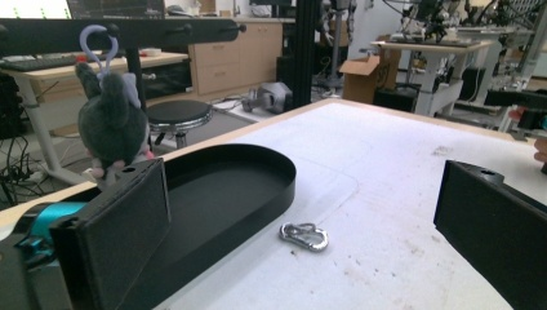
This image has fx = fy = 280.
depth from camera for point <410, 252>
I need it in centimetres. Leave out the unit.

26.2

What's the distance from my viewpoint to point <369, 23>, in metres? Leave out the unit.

4.696

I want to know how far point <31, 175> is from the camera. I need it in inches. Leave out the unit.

61.5

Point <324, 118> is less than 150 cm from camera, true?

yes

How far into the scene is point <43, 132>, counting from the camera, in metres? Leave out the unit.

1.425

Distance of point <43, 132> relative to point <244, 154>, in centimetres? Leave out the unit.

152.9

